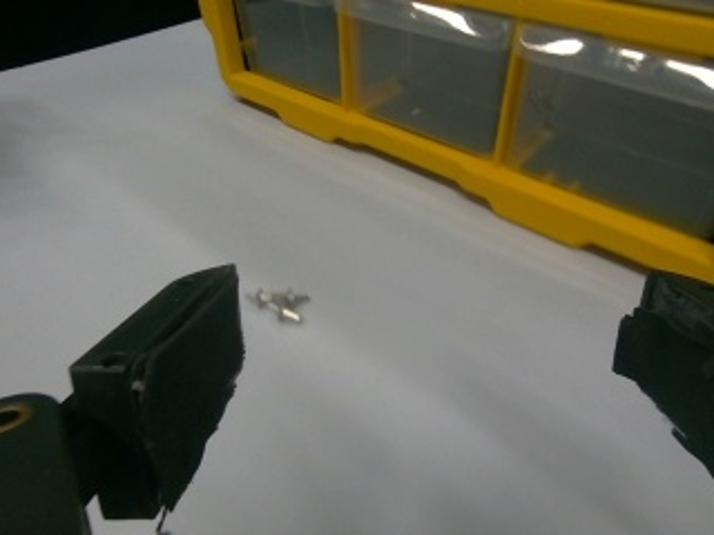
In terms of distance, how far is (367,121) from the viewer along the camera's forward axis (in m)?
0.333

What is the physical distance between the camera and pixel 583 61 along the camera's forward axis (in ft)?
0.686

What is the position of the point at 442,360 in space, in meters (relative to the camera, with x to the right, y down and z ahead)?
(0.038, 0.041, 0.213)

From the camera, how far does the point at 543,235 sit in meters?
0.272

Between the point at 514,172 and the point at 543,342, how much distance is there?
0.108 meters

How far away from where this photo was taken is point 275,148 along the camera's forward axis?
359 mm

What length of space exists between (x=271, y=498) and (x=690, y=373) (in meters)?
0.144

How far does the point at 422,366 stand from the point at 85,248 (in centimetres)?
20.2

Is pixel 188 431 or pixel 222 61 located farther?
pixel 222 61

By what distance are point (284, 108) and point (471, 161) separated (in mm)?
162

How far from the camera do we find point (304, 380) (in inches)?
8.25

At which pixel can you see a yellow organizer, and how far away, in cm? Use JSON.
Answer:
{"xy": [541, 101], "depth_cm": 24.4}

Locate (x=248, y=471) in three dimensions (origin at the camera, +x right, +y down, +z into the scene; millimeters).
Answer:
(-39, 75, 181)

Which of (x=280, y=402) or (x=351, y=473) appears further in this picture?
(x=280, y=402)

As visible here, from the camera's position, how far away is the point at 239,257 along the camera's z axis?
0.271m

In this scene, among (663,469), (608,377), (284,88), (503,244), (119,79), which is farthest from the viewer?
(119,79)

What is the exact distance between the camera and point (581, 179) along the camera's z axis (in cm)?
25.3

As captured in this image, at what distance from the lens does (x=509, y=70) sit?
9.55 inches
